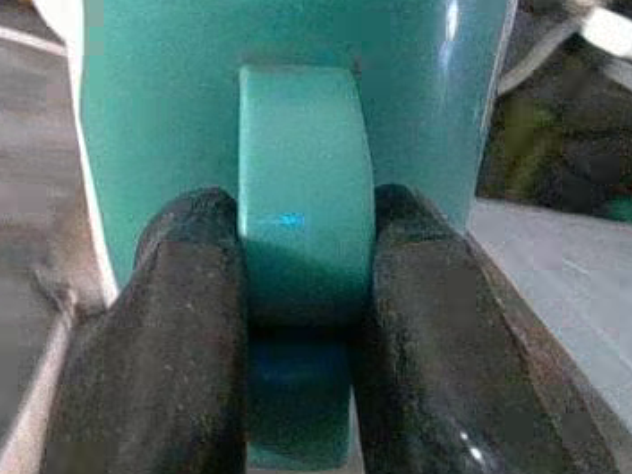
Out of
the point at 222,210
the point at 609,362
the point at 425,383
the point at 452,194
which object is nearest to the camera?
the point at 425,383

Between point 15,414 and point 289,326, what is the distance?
0.171 metres

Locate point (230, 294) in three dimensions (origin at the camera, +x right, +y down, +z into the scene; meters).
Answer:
(-0.008, 0.005, 0.069)

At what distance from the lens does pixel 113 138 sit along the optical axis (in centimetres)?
11.4

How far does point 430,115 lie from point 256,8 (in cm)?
3.5

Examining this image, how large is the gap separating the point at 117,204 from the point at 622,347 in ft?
1.083

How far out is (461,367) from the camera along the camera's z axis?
0.210 ft

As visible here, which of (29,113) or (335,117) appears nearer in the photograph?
(335,117)

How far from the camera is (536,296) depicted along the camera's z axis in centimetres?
41.3

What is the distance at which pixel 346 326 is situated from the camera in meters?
0.080

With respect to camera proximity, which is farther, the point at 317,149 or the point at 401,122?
the point at 401,122

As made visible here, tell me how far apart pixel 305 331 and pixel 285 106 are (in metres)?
0.027

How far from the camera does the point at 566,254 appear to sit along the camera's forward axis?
476mm

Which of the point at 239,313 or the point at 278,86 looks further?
the point at 278,86

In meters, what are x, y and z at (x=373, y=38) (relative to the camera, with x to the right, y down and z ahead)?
(0.007, -0.026, 0.095)

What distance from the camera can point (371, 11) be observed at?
93 millimetres

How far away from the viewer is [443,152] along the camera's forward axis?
12.1 cm

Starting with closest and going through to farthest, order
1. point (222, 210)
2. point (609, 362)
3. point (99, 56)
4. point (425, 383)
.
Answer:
point (425, 383) → point (222, 210) → point (99, 56) → point (609, 362)

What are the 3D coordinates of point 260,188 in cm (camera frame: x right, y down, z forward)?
(-0.6, -0.5, 7.9)

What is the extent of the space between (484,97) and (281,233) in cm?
6.2

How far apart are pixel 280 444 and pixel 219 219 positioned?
29mm

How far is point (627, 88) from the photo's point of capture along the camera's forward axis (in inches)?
26.12

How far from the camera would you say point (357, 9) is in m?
0.092
